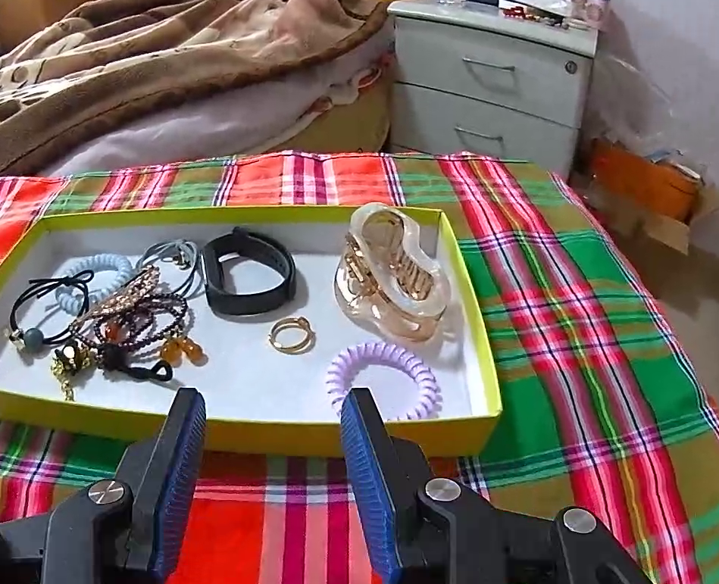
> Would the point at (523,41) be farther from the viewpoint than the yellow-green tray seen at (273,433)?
yes
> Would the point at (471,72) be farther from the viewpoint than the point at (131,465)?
yes
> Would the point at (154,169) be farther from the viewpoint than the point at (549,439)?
yes
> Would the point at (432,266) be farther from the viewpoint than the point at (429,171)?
no
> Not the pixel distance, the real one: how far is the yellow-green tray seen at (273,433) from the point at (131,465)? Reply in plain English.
Measured point to point, the yellow-green tray seen at (273,433) and the point at (131,465) are 9.6 centimetres apart.
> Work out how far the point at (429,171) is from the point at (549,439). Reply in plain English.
The Euclidean distance from the point at (429,171) to the point at (549,439) measures 25.2 centimetres.
